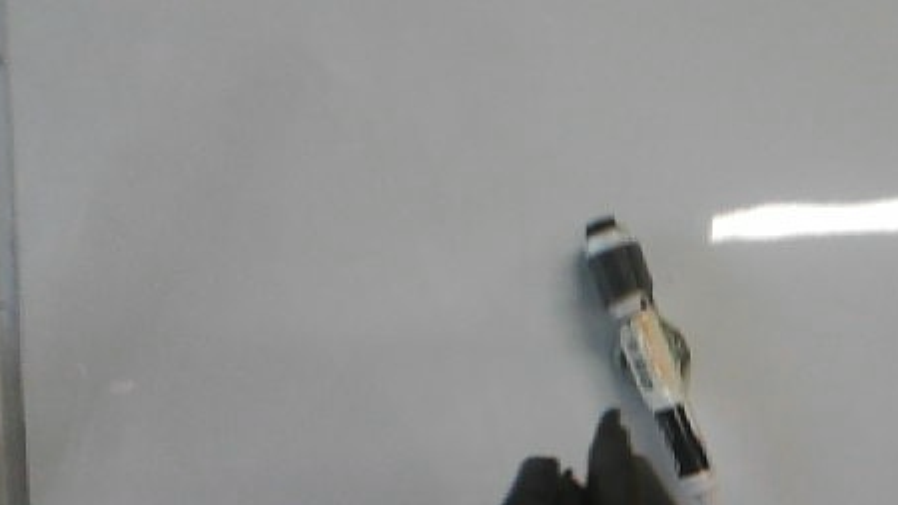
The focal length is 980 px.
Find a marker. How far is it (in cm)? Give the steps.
Pixel: (653, 348)
Opposite edges: (594, 223), (715, 485)
Size in pixels = √((715 - 594)² + (485 - 223)²) = 289 px
Real size ≈ 11.2 cm
Depth = focal length × real size / size in pixels = 980 × 11.2 / 289 = 38.0 cm
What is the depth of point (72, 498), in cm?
41.5
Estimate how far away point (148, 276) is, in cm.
41.1
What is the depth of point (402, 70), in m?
0.403
